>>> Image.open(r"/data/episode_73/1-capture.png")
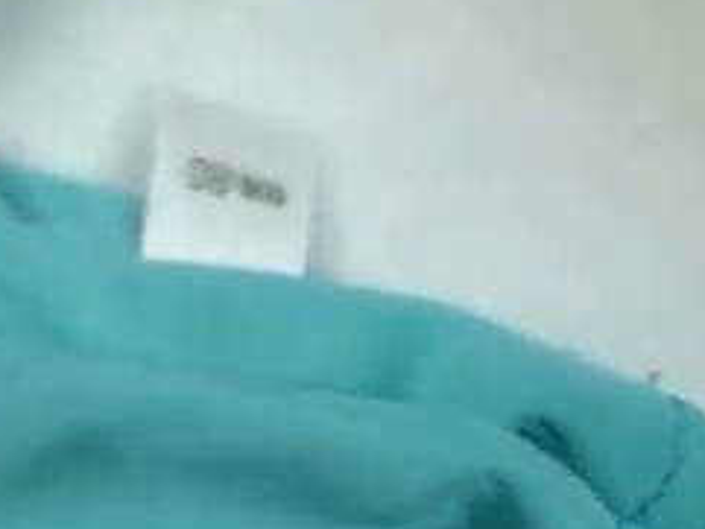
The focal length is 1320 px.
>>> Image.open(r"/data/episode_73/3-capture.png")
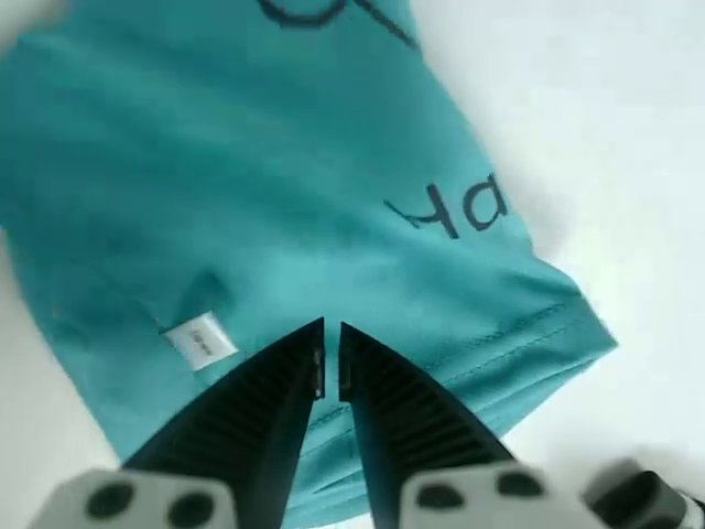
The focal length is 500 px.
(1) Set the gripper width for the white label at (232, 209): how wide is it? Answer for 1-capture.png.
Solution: Roughly 1.6 cm
